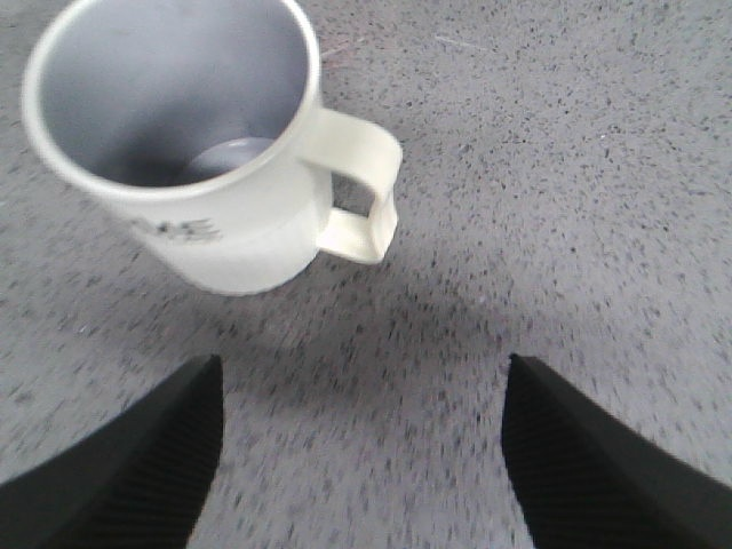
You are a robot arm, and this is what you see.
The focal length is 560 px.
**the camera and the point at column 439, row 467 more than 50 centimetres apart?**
No

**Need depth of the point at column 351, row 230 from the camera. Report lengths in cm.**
21.6 centimetres

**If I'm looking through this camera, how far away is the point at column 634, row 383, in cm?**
22.4 centimetres

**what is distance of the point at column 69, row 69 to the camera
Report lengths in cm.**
15.8 centimetres

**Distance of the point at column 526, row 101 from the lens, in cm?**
27.0 centimetres

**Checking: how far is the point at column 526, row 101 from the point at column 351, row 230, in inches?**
4.6 inches

